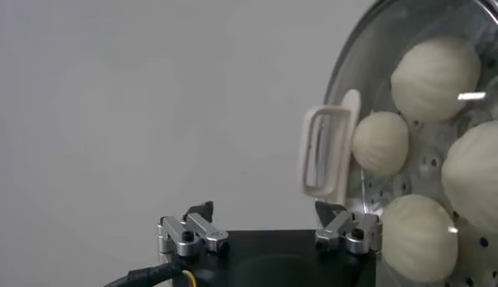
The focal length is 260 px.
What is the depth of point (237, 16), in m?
0.52
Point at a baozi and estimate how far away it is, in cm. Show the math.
Location: (438, 70)
Edge pixels: (403, 56), (459, 93)
Size in pixels = √((459 - 403)² + (93 - 56)²) = 67 px
Physical size ≈ 5.5 cm
Distance from the camera = focal length × physical size / size in pixels = 260 × 5.5 / 67 = 21.3 cm
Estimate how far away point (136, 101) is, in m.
0.54
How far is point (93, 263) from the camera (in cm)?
56.8
